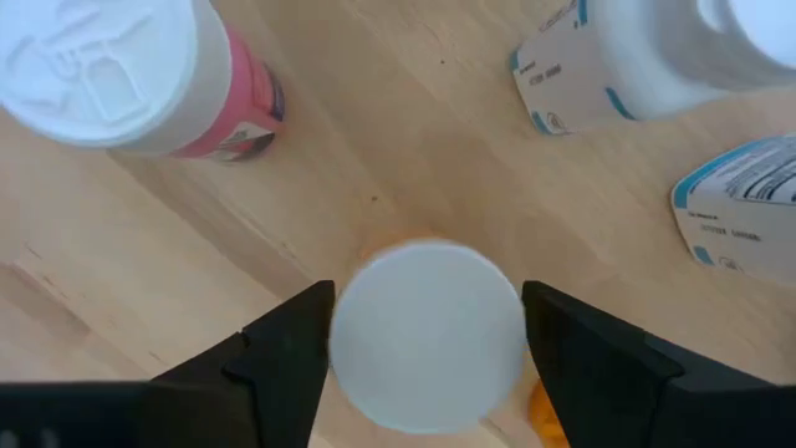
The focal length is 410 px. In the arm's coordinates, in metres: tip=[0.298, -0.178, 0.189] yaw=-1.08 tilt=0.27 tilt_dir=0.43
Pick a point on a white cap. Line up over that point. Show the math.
White cap: at (427, 326)
Where the gripper would land: (433, 294)
Error right in the picture ≈ -0.003 m
Error up in the picture ≈ -0.003 m
Picture right, in the arm's axes = (cos(yaw), sin(yaw)) = (cos(-1.08), sin(-1.08)) = (0.471, -0.882)
Picture up, in the arm's axes = (-sin(yaw), cos(yaw)) = (0.882, 0.471)
Move = error right · picture right + error up · picture up = -0.003 · (0.471, -0.882) + (-0.003) · (0.882, 0.471) = (-0.004, 0.001) m
Goal = tip + move = (0.298, -0.178) + (-0.004, 0.001) = (0.294, -0.177) m
Distance to move = √((-0.004)² + 0.001²) = 0.004 m
Already lined up (within 0.02 m)? 0.004 < 0.02, so yes
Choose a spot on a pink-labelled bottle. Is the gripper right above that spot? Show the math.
Pink-labelled bottle: at (118, 62)
Where the gripper would land: (433, 294)
Error right in the picture ≈ -0.058 m
Error up in the picture ≈ 0.050 m
Picture right, in the arm's axes = (cos(yaw), sin(yaw)) = (cos(-1.08), sin(-1.08)) = (0.471, -0.882)
Picture up, in the arm's axes = (-sin(yaw), cos(yaw)) = (0.882, 0.471)
Move = error right · picture right + error up · picture up = -0.058 · (0.471, -0.882) + 0.050 · (0.882, 0.471) = (0.017, 0.075) m
Goal = tip + move = (0.298, -0.178) + (0.017, 0.075) = (0.315, -0.103) m
Distance to move = √(0.017² + 0.075²) = 0.077 m
Lined up (within 0.02 m)? 0.077 ≥ 0.02, so no
